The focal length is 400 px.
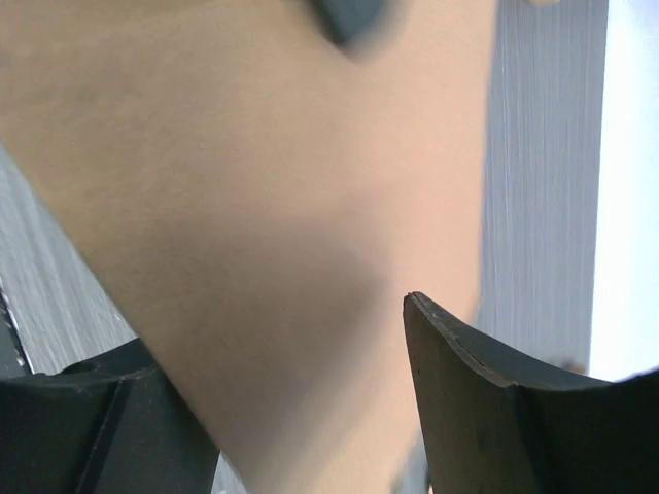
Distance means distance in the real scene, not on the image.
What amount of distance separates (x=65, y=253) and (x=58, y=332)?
0.183ft

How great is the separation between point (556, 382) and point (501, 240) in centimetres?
46.4

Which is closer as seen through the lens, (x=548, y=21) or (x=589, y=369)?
(x=548, y=21)

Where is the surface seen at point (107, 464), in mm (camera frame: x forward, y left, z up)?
(63, 35, -35)

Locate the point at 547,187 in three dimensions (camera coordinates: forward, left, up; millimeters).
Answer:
(523, -282, 77)

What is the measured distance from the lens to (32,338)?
26.8 centimetres

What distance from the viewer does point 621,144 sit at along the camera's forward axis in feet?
1.904

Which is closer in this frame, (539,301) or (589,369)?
(539,301)

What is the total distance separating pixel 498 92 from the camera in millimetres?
447

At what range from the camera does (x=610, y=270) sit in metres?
0.635

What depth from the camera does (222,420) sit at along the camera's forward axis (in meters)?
0.108

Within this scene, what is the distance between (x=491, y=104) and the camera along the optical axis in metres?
0.445

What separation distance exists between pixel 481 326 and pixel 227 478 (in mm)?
335

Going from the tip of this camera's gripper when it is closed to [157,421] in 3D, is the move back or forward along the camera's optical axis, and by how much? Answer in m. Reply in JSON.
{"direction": "back", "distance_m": 0.072}

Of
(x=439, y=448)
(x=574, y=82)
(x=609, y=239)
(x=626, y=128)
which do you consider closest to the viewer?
(x=439, y=448)

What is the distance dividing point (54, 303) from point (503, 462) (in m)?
0.297

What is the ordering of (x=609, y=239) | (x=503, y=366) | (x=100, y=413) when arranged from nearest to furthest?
(x=100, y=413) < (x=503, y=366) < (x=609, y=239)

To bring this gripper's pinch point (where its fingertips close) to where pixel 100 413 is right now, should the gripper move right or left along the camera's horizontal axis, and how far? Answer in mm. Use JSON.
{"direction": "left", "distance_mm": 30}

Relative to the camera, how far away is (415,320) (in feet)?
0.427

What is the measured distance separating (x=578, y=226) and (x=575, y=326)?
163 mm

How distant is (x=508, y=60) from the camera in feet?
1.461

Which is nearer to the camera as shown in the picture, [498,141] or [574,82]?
[498,141]

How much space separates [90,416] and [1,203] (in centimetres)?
26.3

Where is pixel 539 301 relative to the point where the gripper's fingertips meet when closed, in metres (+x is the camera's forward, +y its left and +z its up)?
(0.410, -0.293, -0.058)

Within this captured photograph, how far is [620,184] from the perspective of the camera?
1.949 feet

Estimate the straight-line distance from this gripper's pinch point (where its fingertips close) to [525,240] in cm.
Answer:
44.9

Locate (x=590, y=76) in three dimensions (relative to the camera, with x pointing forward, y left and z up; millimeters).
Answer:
(527, -343, 225)
